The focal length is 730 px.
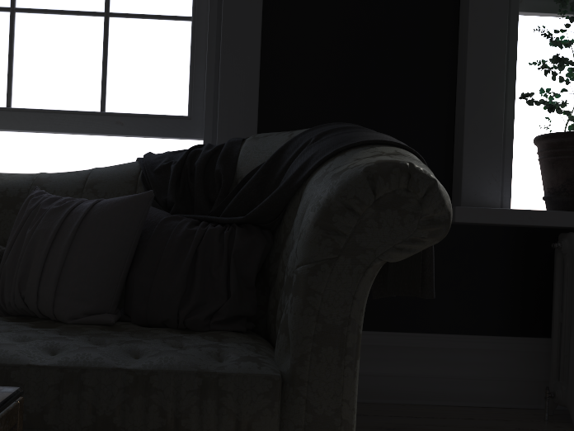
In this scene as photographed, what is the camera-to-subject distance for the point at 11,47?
3283 millimetres

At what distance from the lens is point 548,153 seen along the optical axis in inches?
131

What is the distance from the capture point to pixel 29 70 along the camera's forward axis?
3296 mm

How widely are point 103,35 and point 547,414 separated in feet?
8.50

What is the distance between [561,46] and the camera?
10.8ft

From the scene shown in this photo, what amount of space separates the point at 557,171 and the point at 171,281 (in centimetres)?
190

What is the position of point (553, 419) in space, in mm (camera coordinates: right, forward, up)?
(1171, 3276, -896)

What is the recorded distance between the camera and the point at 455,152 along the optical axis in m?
3.47

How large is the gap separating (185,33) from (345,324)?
2.05 metres

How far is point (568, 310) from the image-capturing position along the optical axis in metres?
3.23

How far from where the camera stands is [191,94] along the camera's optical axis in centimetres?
334

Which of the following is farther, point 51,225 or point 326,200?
point 51,225

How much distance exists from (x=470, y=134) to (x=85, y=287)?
194 cm

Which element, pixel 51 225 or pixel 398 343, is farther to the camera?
pixel 398 343

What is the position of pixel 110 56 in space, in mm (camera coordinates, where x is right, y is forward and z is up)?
(-809, 3333, 729)

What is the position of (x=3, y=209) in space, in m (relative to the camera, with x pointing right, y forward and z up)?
(-1.04, 2.64, 0.02)

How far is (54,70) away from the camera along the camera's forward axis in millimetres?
3308

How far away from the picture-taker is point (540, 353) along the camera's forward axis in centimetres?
349

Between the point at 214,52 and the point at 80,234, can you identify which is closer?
the point at 80,234

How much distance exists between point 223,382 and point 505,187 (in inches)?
82.6

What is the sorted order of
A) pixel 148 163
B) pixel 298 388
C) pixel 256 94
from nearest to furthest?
pixel 298 388
pixel 148 163
pixel 256 94

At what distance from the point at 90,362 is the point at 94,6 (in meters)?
2.11

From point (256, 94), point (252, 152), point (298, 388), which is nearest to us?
point (298, 388)
